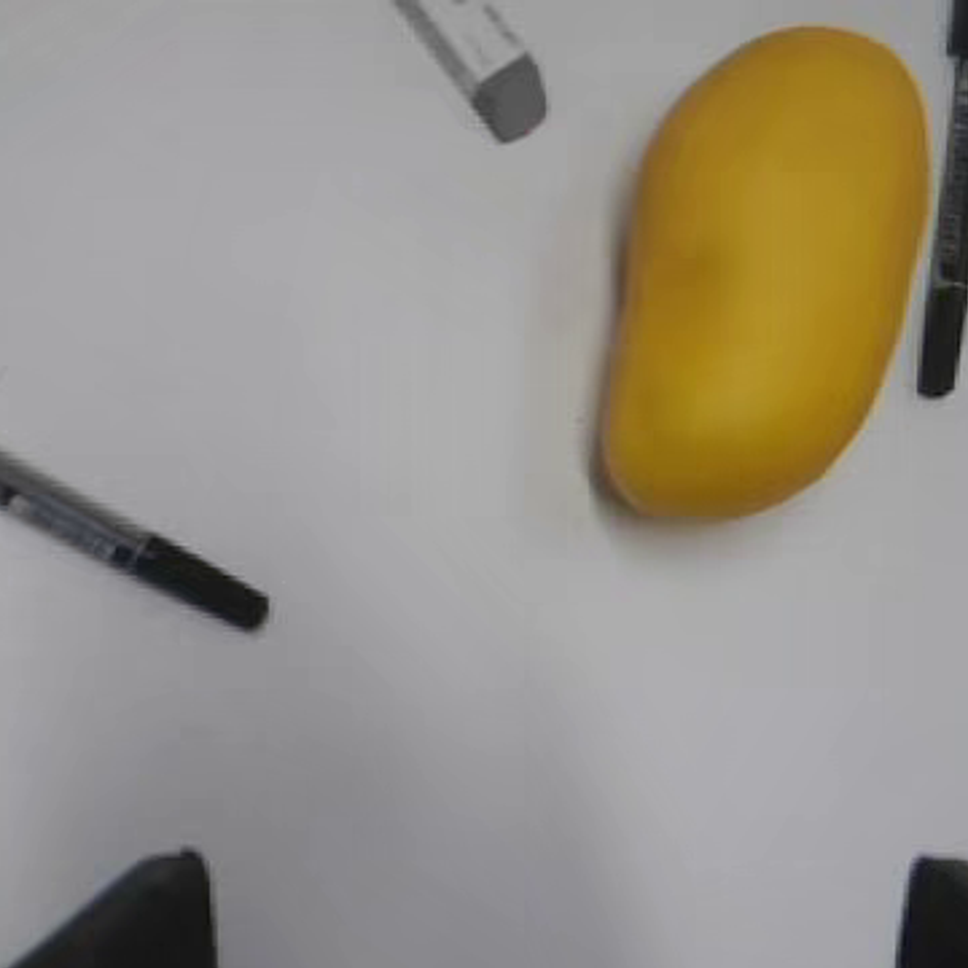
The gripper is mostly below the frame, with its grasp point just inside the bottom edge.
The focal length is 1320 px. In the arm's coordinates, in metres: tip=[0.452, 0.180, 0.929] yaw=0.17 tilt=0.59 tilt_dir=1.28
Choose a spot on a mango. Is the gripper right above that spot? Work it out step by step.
Mango: pixel (783, 181)
Where the gripper would land: (312, 865)
Offset right in the picture ≈ 0.085 m
Offset up in the picture ≈ 0.138 m
Picture right, in the arm's axes = (cos(yaw), sin(yaw)) = (cos(0.17), sin(0.17)) = (0.986, 0.169)
Picture up, in the arm's axes = (-sin(yaw), cos(yaw)) = (-0.169, 0.986)
Move = offset right × picture right + offset up × picture up = 0.085 × (0.986, 0.169) + 0.138 × (-0.169, 0.986) = (0.060, 0.150) m
Goal = tip + move = (0.452, 0.180) + (0.060, 0.150) = (0.512, 0.330) m
Distance to move = √(0.060² + 0.150²) = 0.162 m
Lined up (within 0.02 m)? 0.162 ≥ 0.02, so no
